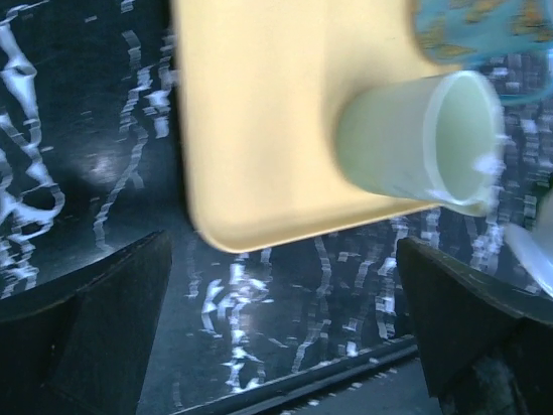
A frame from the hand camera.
Of the right or left border of the picture, which does the mug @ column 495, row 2 sit away from? left
For a person standing where the camera is and facing the same way, which hand, left or right, is farther from the mug? left
